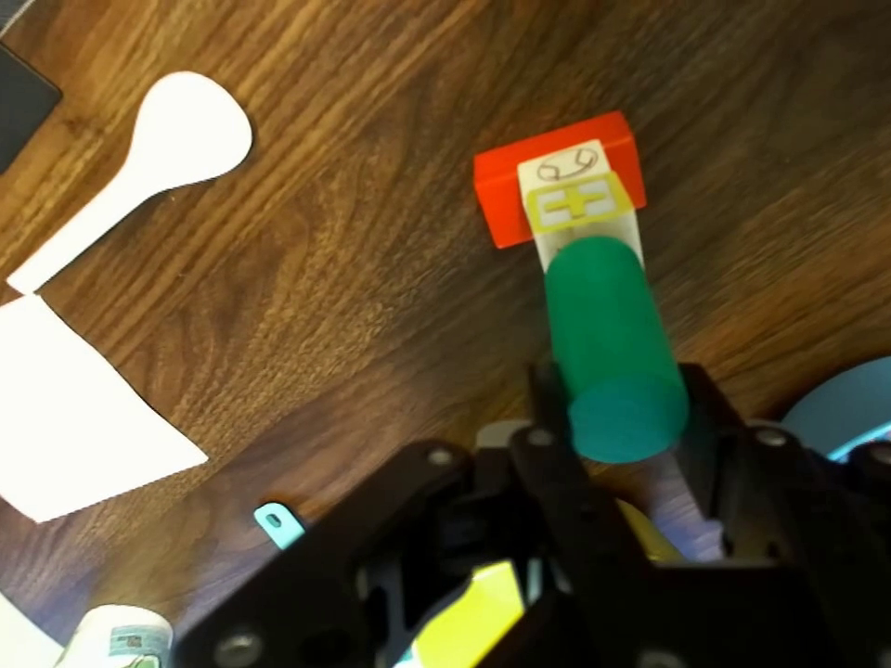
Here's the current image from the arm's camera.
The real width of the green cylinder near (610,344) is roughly 0.03 m.
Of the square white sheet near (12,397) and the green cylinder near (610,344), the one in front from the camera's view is the green cylinder.
